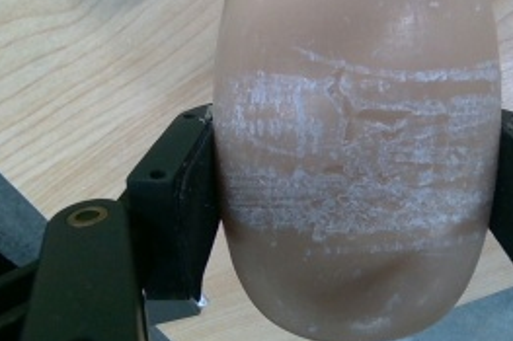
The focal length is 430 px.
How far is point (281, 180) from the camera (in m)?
0.071
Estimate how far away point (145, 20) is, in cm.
16.7
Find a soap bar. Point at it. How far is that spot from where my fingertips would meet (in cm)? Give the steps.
Where the fingertips would meet: at (342, 156), depth ~ 11.4 cm
Soap bar: at (359, 98), depth ~ 6.6 cm
Ahead = object depth - fingertip depth = 6.6 - 11.4 = -4.8 cm
Right of the fingertips ~ -0.1 cm
Down from the fingertips ~ -1.2 cm
Distance = sqrt(ahead**2 + right**2 + down**2) = sqrt((-4.8)**2 + (-0.1)**2 + (-1.2)**2) = 4.9 cm
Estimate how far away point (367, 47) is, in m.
0.065
